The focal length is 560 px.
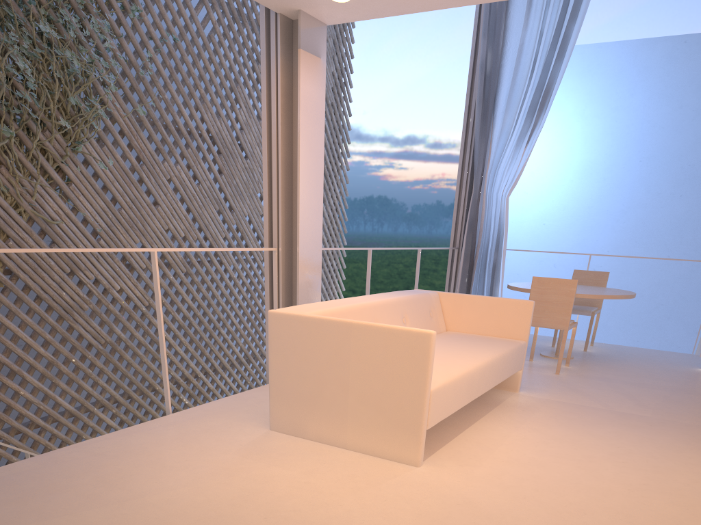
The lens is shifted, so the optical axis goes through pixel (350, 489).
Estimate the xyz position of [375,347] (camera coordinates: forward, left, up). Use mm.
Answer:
(1423, -63, 357)

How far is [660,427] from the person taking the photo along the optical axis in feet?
6.23

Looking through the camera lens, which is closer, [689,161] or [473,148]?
[473,148]

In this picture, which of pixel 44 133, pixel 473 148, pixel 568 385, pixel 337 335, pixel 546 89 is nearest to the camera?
pixel 337 335

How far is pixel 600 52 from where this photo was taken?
25.3ft

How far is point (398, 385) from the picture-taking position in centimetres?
143

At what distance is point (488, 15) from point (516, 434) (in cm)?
245

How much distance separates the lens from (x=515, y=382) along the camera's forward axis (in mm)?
2227

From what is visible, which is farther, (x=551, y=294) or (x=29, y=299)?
(x=29, y=299)

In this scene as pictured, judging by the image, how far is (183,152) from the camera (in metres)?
3.51

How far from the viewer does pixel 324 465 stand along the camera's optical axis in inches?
57.7

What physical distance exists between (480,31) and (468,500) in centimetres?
286

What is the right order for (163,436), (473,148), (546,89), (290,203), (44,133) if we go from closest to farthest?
1. (163,436)
2. (290,203)
3. (44,133)
4. (546,89)
5. (473,148)

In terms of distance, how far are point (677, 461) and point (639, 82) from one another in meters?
8.63

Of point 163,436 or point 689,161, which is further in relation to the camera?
point 689,161

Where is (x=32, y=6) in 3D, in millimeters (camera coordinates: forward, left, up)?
(2501, 1412, 2144)

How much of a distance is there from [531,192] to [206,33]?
5.59 metres

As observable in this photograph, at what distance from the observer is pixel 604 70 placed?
776cm

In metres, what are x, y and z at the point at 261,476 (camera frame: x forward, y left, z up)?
(1.38, 0.22, 0.03)

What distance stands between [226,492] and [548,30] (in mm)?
3200

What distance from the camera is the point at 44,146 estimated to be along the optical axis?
8.82ft

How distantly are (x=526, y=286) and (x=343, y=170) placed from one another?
137 inches

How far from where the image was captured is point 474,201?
3.29 m
